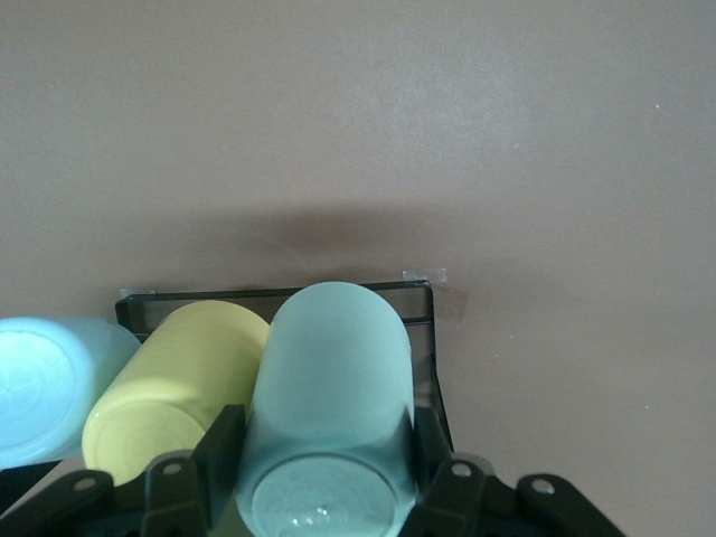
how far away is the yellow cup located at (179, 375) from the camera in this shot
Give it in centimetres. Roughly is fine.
17 centimetres

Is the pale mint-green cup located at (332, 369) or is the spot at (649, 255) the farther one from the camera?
the spot at (649, 255)

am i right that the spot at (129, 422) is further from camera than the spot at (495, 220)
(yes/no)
no

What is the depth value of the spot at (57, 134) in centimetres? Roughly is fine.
29 centimetres

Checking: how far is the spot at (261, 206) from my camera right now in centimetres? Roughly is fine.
30 centimetres

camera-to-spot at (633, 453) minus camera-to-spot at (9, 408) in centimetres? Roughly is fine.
16 centimetres

